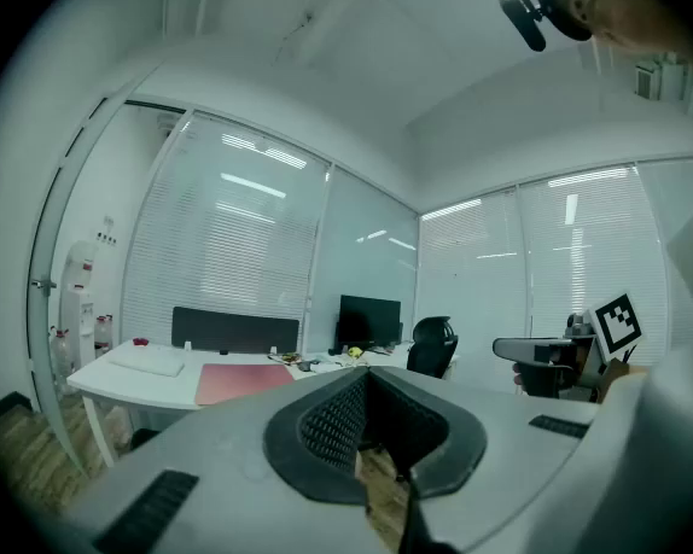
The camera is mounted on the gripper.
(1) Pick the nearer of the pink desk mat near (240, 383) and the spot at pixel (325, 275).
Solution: The pink desk mat near (240, 383).
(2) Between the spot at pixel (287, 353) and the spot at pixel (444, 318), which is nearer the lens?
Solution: The spot at pixel (444, 318).
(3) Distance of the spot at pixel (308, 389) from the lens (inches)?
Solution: Roughly 3.2 inches.
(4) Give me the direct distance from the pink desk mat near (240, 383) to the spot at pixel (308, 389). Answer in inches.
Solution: Roughly 33.7 inches.
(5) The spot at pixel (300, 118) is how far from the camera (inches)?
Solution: Roughly 51.5 inches.
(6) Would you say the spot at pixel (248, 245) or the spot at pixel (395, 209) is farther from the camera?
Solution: The spot at pixel (395, 209).
